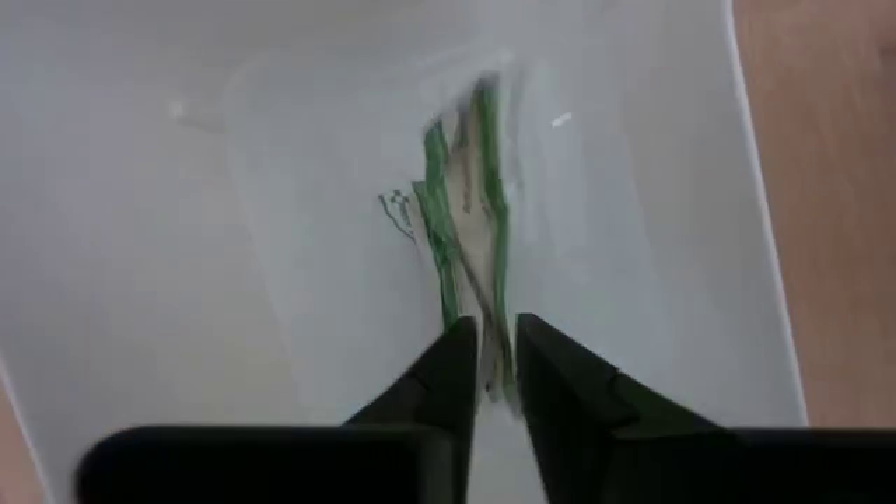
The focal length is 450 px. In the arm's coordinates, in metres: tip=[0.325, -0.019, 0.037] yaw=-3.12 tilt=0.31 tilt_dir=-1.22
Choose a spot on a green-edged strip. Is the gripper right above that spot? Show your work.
Green-edged strip: at (471, 231)
Going straight down, the gripper lands at: (495, 305)
Offset right in the picture: about -0.008 m
Offset up in the picture: about 0.023 m
Picture right, in the arm's axes = (cos(yaw), sin(yaw)) = (cos(-3.12), sin(-3.12)) = (-1.000, -0.022)
Picture up, in the arm's axes = (-sin(yaw), cos(yaw)) = (0.022, -1.000)
Move = offset right * picture right + offset up * picture up = -0.008 * (-1.000, -0.022) + 0.023 * (0.022, -1.000) = (0.009, -0.023) m
Goal = tip + move = (0.325, -0.019) + (0.009, -0.023) = (0.334, -0.042) m
Distance to move = sqrt(0.009^2 + (-0.023)^2) = 0.025 m
Lined up (within 0.02 m)? 0.025 >= 0.02, so no
